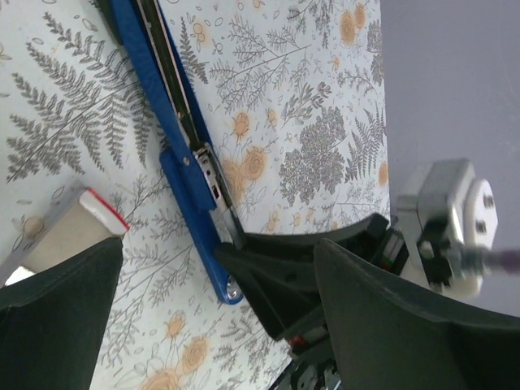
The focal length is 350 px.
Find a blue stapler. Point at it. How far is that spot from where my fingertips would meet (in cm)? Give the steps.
Where the fingertips would meet: pixel (218, 243), depth ≈ 14.9 cm
Blue stapler: pixel (192, 166), depth ≈ 23.1 cm
Ahead = object depth − fingertip depth = 23.1 − 14.9 = 8.2 cm
Right of the fingertips ≈ -1.9 cm
Down from the fingertips ≈ -4.0 cm
Total distance = √(ahead² + right² + down²) = √(8.2² + (-1.9)² + (-4.0)²) = 9.3 cm
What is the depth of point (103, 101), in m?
0.21
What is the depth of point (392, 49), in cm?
54.2
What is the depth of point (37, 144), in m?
0.19
